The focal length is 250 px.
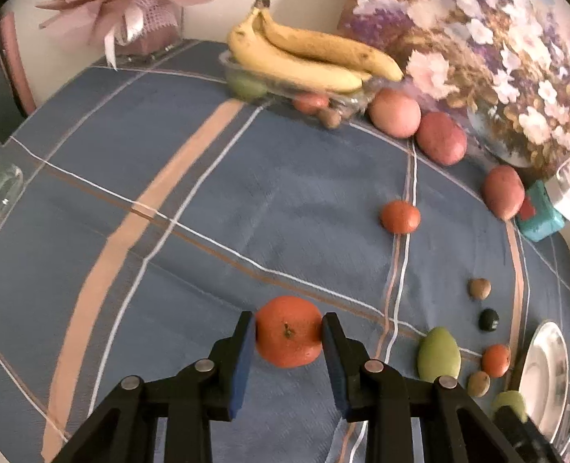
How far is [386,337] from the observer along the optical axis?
174mm

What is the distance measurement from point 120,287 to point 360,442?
0.216 m

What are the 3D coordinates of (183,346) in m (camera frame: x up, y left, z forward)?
(-0.077, 0.070, 0.147)

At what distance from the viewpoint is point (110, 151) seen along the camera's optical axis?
0.214m

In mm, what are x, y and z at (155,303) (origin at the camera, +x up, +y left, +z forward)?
(-50, 94, 157)

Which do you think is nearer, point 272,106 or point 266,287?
point 266,287

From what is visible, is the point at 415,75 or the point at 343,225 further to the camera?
the point at 415,75

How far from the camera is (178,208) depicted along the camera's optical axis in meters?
0.196

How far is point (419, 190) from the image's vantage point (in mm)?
255

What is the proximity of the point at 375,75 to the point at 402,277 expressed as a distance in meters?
0.231

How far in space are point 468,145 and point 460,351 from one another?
1.033ft

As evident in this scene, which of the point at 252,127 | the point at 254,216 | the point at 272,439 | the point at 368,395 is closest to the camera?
the point at 368,395

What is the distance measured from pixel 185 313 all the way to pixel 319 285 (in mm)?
101

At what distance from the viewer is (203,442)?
4.1cm

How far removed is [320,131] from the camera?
26.9 cm

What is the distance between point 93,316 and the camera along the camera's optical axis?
0.142 m

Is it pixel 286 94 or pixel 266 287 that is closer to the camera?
pixel 266 287

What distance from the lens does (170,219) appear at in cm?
18.9

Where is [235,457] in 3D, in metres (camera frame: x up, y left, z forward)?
(-0.151, 0.034, 0.115)

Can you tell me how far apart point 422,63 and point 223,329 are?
1.308 feet

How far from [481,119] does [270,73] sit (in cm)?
31.8

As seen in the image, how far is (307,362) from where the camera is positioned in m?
0.117

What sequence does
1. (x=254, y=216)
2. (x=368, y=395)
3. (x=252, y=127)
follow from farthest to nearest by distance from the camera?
(x=252, y=127) > (x=254, y=216) > (x=368, y=395)
